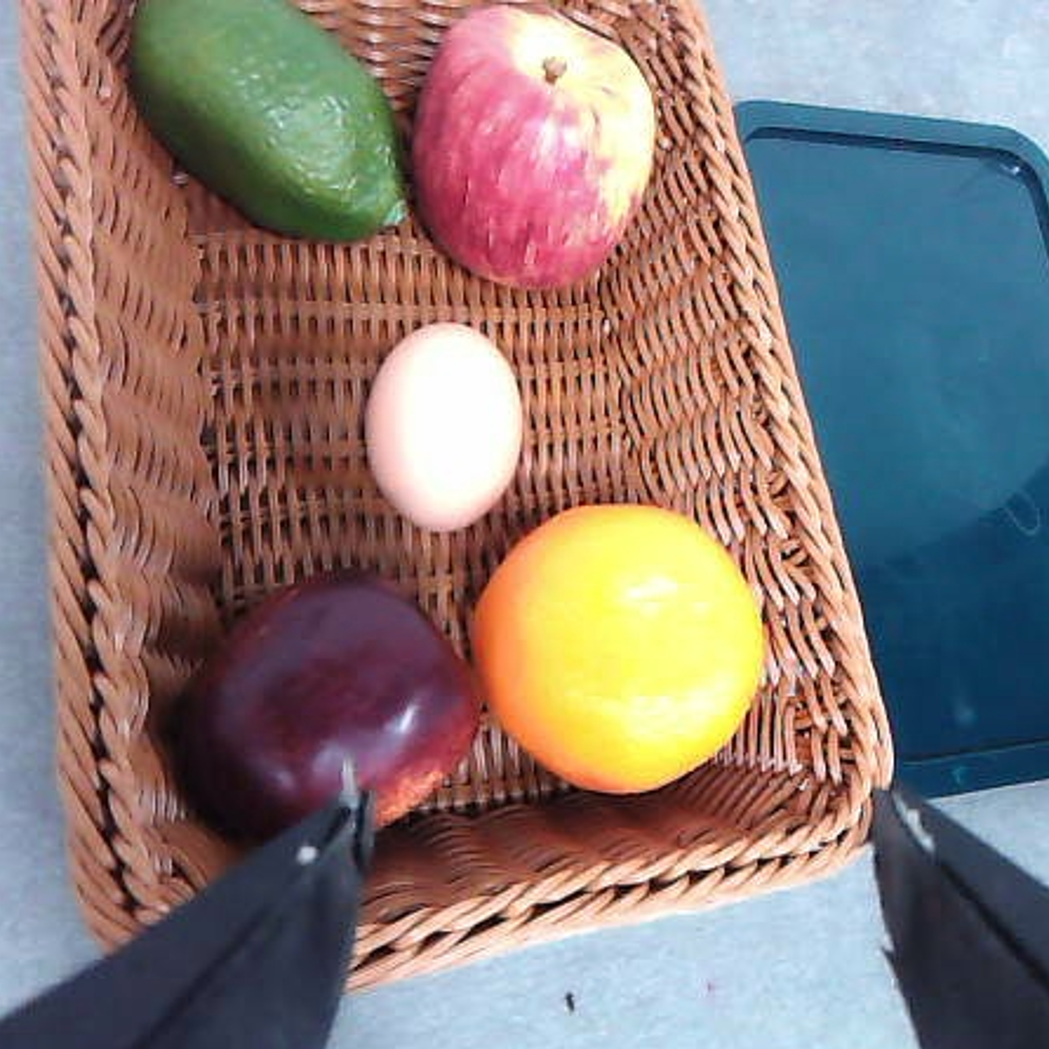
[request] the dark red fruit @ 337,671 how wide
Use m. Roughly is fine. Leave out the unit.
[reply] 0.06
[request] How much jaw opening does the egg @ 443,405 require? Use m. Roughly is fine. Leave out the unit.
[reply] 0.04
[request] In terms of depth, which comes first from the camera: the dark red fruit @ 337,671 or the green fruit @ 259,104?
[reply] dark red fruit
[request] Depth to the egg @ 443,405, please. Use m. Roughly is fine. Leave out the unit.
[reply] 0.29
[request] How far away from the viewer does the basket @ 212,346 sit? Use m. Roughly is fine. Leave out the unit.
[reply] 0.31
